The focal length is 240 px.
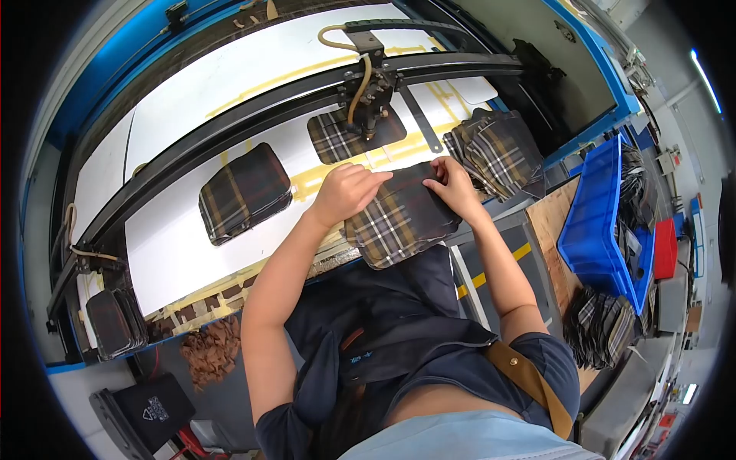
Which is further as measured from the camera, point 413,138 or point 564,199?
point 564,199

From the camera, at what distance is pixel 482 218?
1.248 ft

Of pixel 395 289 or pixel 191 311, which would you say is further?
pixel 395 289

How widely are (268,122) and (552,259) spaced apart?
0.72 m

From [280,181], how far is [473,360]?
443mm

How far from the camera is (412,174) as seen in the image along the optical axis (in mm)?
458

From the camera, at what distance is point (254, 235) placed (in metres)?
0.40

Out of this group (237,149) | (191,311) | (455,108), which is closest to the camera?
(191,311)

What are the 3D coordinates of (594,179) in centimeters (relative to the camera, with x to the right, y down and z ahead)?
(71.3, -16.1, 52.3)

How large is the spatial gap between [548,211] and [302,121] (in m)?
0.67

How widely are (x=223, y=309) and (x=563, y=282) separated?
83.2 cm

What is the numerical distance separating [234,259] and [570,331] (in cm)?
82.7

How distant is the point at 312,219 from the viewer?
0.38 metres

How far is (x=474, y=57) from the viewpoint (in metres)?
0.38

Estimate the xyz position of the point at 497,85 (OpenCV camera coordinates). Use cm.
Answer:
(34.0, -41.1, 52.5)

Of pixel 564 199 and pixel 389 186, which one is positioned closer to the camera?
pixel 389 186

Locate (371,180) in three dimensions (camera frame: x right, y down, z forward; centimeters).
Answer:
(-1.3, -7.2, 35.5)

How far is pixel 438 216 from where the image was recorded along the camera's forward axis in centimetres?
45.1

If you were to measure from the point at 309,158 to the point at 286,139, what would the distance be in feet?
0.24

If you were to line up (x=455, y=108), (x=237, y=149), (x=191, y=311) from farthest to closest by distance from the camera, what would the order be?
(x=455, y=108) > (x=237, y=149) > (x=191, y=311)

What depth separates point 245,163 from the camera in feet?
1.33

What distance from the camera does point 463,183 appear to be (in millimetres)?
393

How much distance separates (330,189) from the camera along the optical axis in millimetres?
362
